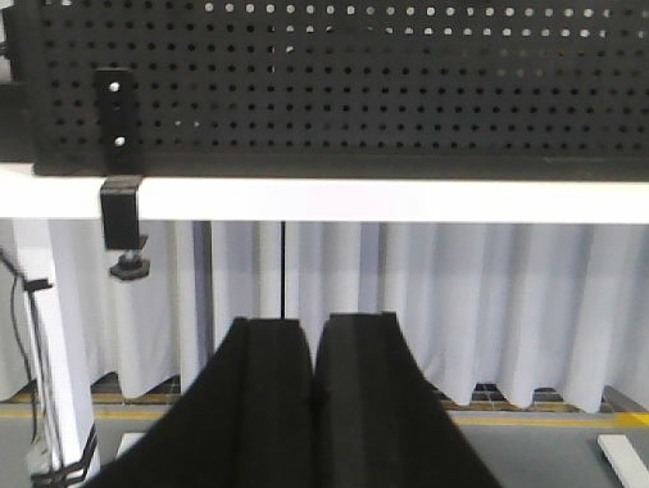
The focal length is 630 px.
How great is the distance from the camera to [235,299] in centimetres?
139.7

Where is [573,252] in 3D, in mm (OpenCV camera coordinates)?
(555, 17, 1431)

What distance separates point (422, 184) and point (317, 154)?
0.097 meters

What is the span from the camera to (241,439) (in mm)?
86

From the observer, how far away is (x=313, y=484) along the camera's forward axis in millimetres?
79

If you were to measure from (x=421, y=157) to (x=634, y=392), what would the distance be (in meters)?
1.328

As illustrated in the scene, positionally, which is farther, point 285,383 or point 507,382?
point 507,382

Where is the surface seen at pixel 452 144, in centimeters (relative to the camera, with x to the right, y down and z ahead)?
(11.2, -8.7, 55.3)

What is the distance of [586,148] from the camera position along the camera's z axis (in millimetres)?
556

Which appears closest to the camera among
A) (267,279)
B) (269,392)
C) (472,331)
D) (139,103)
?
(269,392)

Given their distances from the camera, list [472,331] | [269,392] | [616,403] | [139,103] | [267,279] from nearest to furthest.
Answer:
1. [269,392]
2. [139,103]
3. [267,279]
4. [472,331]
5. [616,403]

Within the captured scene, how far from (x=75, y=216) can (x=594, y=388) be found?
136.9 centimetres

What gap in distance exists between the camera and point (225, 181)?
554mm

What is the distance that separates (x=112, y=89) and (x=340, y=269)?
906 millimetres

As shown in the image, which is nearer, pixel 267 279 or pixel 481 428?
pixel 267 279

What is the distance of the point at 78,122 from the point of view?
529mm

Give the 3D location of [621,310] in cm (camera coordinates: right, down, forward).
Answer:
(67.4, 14.8, 147.4)

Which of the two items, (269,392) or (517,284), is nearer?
(269,392)

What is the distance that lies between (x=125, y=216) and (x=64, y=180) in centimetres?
6.6

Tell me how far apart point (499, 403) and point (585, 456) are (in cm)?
21.2

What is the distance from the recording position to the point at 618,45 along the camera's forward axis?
0.519m

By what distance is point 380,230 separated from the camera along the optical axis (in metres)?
1.382

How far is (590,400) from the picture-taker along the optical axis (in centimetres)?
156.0
